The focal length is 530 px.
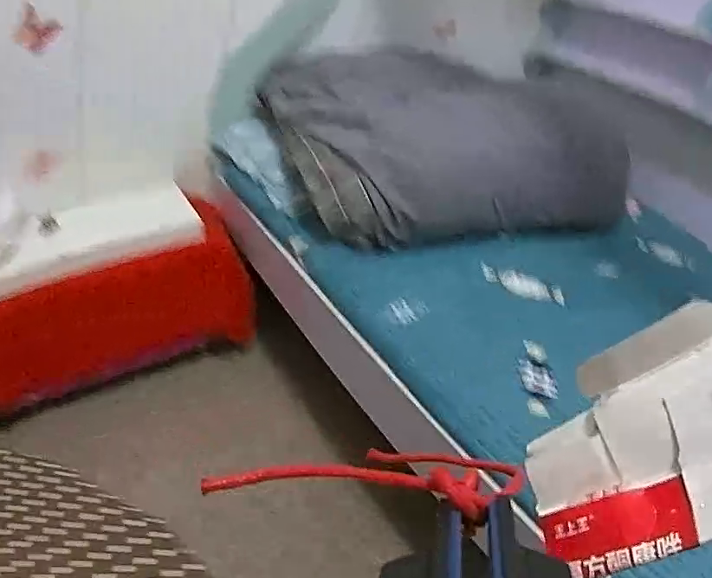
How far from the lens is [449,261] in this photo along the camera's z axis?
42.97 inches

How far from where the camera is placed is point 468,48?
1701 millimetres

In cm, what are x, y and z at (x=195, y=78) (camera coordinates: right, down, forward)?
(-46.2, -58.8, 135.1)

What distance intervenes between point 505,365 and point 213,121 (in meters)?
1.08

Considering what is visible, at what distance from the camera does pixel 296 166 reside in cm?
112.6

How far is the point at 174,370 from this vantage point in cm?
139.2

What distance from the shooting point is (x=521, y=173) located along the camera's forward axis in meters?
1.14

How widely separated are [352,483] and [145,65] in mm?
1184

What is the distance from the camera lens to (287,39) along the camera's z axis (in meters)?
1.40

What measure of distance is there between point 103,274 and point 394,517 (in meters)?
0.85

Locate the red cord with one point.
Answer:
(378, 475)

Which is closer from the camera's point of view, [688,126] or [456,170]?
[456,170]

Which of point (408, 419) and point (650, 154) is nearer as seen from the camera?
point (408, 419)

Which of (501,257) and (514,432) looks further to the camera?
(501,257)

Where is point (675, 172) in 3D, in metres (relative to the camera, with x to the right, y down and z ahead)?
(0.987, -0.414, 1.454)

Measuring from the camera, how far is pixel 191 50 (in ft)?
4.27

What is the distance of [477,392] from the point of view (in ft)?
2.50

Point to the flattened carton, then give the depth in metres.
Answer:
(656,460), 0.151 metres

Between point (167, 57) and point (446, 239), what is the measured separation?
0.90 m
